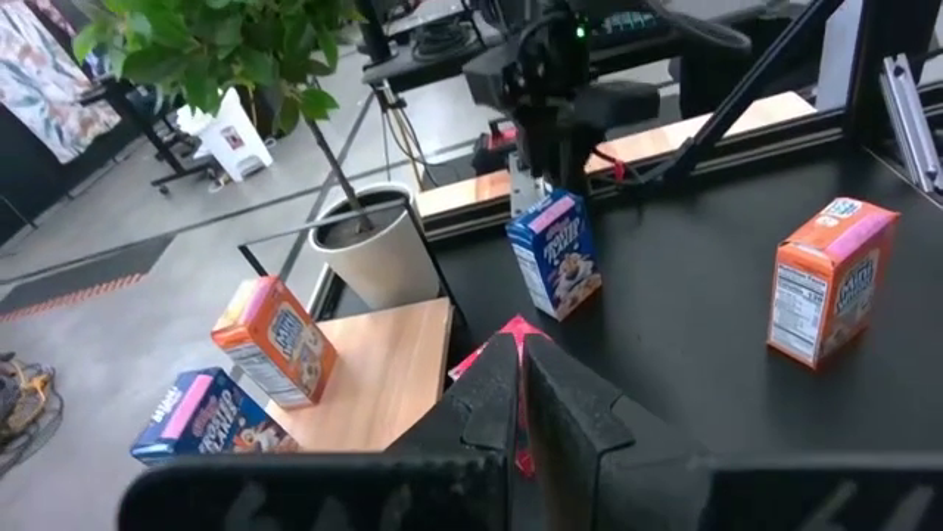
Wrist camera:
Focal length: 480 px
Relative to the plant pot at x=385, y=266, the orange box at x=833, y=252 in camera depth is closer.
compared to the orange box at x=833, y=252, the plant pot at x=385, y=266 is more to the left in this shot.
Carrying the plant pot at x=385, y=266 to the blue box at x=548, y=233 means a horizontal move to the right in the frame.
